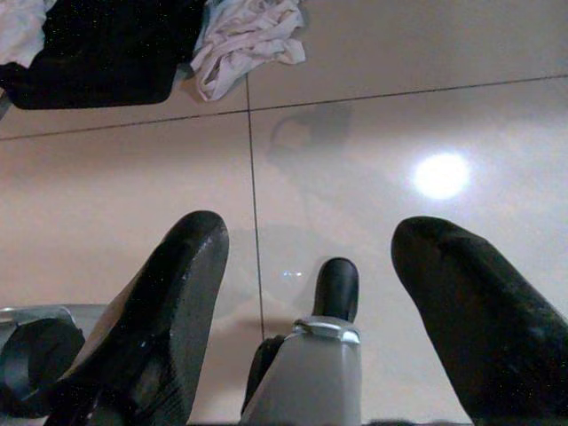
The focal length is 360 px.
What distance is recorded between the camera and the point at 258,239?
25.80 inches

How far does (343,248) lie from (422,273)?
55.2 centimetres

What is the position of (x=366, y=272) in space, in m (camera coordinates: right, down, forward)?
(0.143, 0.113, 0.625)

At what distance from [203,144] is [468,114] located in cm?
47.7

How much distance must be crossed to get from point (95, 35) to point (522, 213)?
727 mm

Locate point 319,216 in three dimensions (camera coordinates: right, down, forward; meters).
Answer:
(0.061, 0.017, 0.643)

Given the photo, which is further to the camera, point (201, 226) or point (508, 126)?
point (508, 126)

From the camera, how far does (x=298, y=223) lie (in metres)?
0.647

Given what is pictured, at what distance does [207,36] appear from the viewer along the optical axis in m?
0.657

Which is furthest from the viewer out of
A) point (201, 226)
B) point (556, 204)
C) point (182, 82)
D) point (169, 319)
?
point (182, 82)

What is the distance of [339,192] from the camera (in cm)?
64.0

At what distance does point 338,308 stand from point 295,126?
12.97 inches

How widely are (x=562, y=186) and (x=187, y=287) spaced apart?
0.704 meters

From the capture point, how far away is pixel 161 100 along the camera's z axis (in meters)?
0.692

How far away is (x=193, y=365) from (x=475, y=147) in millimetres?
655

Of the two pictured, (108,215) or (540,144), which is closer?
(540,144)

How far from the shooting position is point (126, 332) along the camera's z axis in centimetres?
5.8

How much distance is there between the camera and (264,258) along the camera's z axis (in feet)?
2.138

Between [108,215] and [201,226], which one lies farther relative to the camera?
[108,215]

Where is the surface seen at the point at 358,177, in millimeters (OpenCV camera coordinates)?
(131, -54, 637)

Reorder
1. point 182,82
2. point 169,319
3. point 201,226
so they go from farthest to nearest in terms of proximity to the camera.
point 182,82
point 201,226
point 169,319

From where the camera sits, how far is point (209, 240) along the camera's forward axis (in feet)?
0.277

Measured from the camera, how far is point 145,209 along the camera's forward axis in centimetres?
68.6
